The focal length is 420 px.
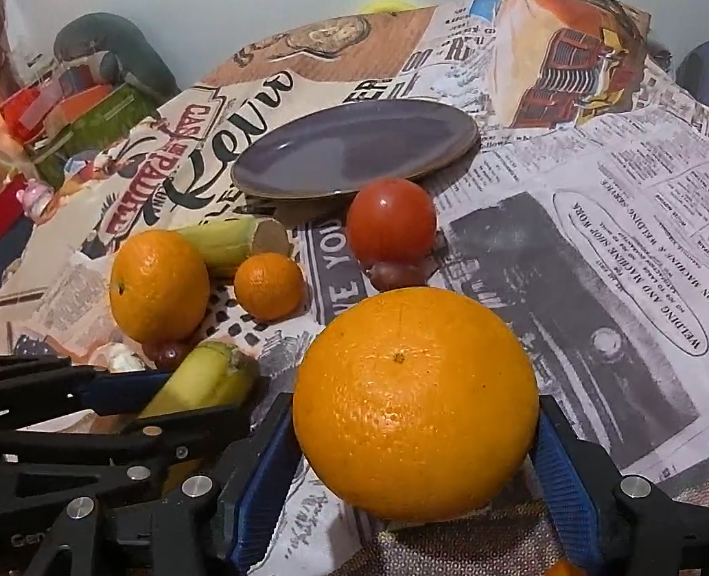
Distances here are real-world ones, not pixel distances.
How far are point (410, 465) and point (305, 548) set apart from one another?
82 millimetres

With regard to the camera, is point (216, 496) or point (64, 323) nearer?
point (216, 496)

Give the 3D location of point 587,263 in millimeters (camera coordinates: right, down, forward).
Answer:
(118, -13, 193)

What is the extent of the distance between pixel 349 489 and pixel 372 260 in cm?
14.4

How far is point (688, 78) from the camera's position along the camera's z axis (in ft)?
2.957

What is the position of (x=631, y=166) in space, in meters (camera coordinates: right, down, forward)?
(0.180, -0.083, 0.230)

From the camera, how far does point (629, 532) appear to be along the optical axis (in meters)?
0.057

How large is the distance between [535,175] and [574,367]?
0.145 meters

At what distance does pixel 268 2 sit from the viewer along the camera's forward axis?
1205 millimetres

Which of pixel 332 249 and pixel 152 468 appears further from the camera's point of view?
pixel 332 249

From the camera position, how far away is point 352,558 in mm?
127

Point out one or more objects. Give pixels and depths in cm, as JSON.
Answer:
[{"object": "newspaper-print cloth", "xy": [631, 230], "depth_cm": 19.8}]

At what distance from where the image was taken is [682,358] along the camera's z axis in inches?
5.41

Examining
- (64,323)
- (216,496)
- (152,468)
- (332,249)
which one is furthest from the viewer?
(64,323)

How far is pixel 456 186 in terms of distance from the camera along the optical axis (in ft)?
0.882

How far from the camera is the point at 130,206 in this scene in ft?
1.333

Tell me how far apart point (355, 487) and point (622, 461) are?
0.105 meters

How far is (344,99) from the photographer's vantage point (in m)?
0.451
